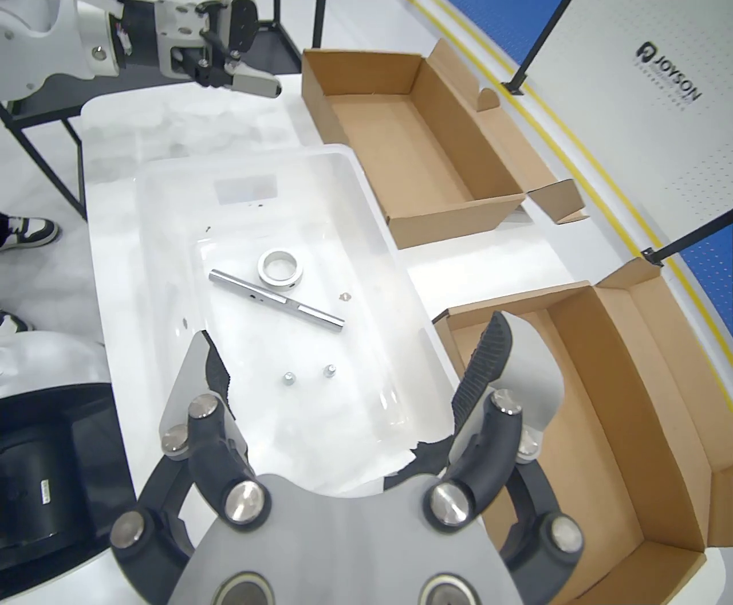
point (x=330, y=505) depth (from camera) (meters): 0.055
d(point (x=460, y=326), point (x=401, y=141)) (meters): 0.326
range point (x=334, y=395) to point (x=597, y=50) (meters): 2.260
